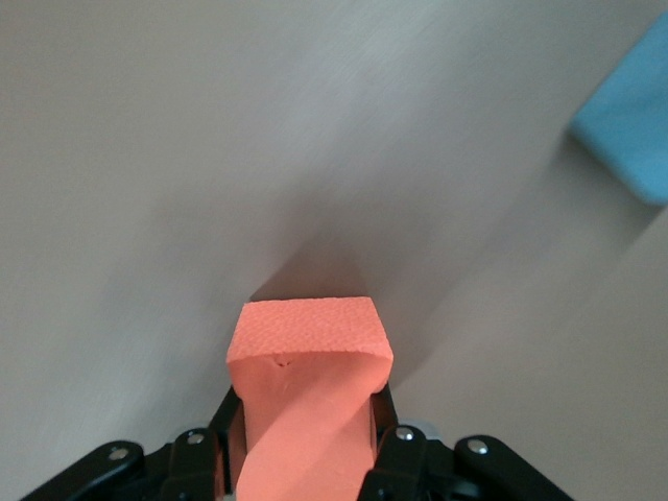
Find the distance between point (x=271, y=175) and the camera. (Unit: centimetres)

Maybe 18.3 cm.

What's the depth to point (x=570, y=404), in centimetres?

Depth: 21.3 cm.

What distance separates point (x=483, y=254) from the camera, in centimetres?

Its depth is about 19.5 cm.

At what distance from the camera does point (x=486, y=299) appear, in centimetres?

That's 19.9 cm.

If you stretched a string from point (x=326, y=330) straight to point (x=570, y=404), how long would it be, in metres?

It comes to 0.153 m.

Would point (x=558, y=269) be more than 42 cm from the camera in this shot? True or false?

False.

